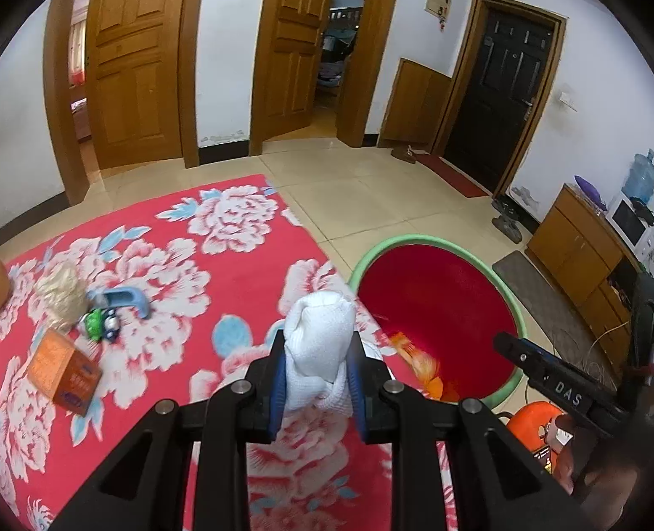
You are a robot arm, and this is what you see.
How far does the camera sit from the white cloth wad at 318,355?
approximately 98 millimeters
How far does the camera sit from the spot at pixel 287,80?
approximately 1682 millimeters
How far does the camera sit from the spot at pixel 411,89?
approximately 1784 millimeters
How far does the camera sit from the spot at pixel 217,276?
approximately 227 millimeters
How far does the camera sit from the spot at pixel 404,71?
approximately 1621 millimeters
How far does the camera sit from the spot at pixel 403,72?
approximately 1623 millimeters
